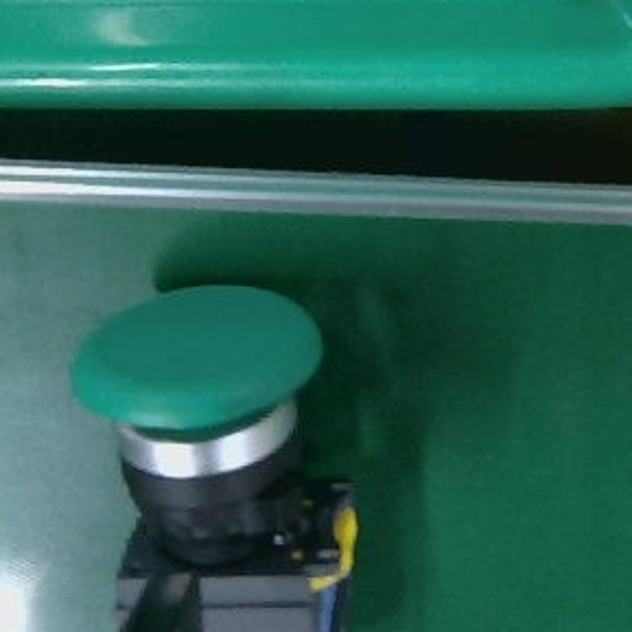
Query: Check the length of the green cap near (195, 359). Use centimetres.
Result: 4.0 centimeters.
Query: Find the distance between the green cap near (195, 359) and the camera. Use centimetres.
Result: 16.6 centimeters.
